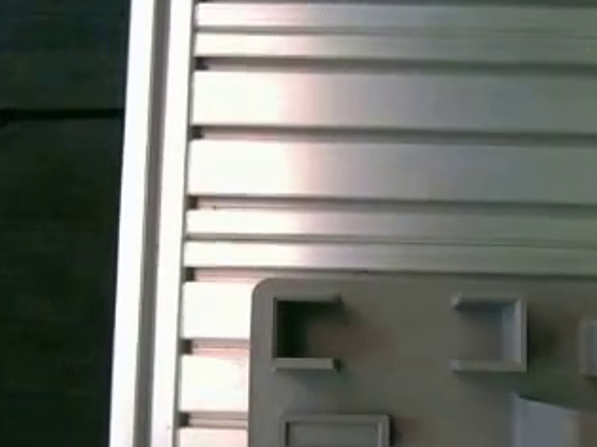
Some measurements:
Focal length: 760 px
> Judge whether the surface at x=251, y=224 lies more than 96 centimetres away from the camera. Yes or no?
No
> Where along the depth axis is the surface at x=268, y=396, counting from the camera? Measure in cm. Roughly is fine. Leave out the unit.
40
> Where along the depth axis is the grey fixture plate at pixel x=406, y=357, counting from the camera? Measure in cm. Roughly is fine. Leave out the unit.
39
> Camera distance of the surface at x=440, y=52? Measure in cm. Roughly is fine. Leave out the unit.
43
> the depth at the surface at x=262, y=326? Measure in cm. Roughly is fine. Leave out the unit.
40
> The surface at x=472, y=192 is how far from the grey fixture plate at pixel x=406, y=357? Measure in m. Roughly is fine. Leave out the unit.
0.10
